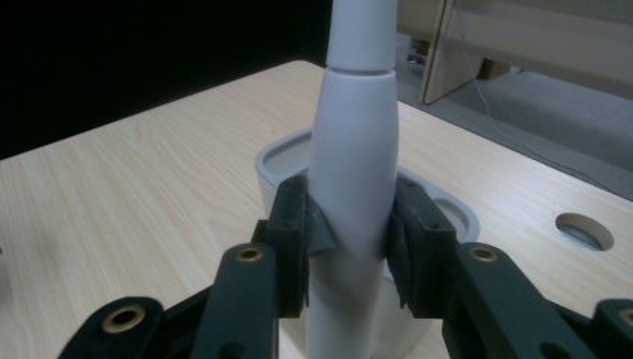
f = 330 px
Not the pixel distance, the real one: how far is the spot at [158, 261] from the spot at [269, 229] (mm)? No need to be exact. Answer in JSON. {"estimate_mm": 275}
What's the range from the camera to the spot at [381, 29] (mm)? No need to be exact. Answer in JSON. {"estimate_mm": 73}
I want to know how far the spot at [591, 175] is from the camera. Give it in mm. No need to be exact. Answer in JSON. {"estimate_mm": 1268}
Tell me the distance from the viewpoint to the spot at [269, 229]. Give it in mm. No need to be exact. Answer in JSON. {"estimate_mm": 72}
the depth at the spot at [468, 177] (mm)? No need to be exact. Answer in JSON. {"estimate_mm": 385}
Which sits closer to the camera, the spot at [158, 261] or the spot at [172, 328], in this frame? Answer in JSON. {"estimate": "spot at [172, 328]"}
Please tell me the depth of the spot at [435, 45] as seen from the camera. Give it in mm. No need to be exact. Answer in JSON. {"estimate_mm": 1469}
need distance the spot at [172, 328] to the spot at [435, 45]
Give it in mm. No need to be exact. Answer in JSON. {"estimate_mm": 1645}
